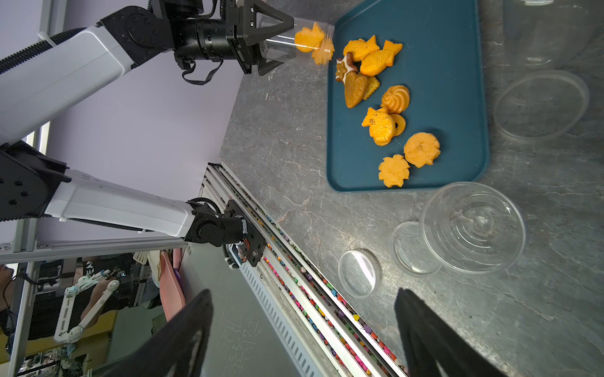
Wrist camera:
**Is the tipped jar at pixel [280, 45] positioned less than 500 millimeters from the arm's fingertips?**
Yes.

